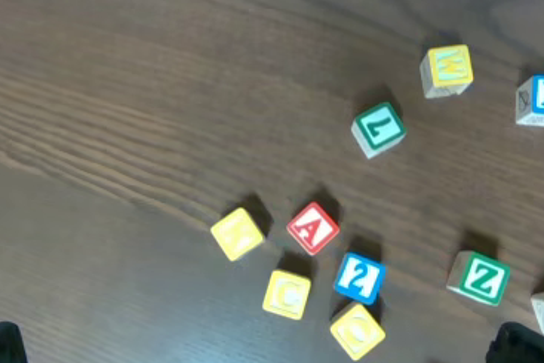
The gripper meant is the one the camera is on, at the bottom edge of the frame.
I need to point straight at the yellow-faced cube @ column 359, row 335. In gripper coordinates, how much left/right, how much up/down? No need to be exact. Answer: Right by 8 cm; down by 18 cm.
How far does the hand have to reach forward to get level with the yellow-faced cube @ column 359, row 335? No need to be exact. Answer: Approximately 19 cm.
